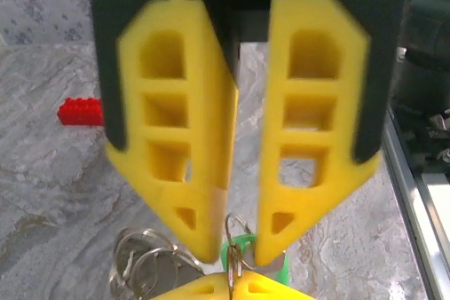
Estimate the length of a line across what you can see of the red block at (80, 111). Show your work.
Physical span ~ 3.5 cm
Opposite edges: (80, 98), (80, 124)
Span in pixels = 124 - 98 = 26 px
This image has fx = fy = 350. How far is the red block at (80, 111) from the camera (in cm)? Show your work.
Depth = focal length * physical span / span in pixels = 350 * 3.5 / 26 = 47.1 cm
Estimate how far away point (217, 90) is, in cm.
8.8
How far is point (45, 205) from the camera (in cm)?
36.2
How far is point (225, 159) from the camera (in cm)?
10.5
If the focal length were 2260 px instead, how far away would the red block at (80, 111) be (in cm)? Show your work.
Depth = focal length * physical span / span in pixels = 2260 * 3.5 / 26 = 304.2 cm
